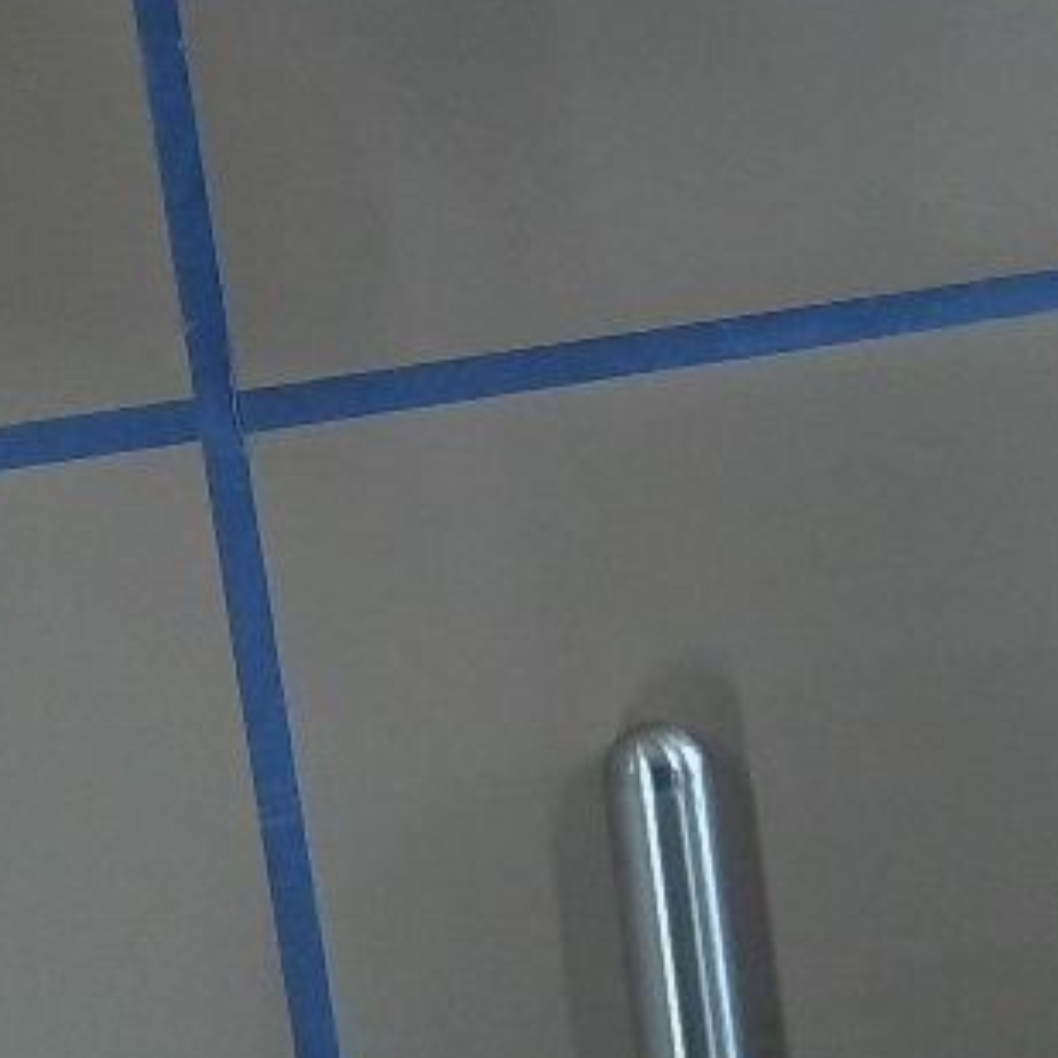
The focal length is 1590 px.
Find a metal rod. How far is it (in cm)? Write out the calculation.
Position in the image: (659, 765)
Endpoints: (636, 1006), (738, 994)
Size in the image = √((738 - 636)² + (1006 - 994)²) = 103 px
True size ≈ 2.3 cm
Distance from the camera = focal length × true size / size in the image = 1590 × 2.3 / 103 = 35.5 cm
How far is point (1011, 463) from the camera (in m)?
0.371
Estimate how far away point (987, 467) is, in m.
0.370
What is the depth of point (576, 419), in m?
0.364
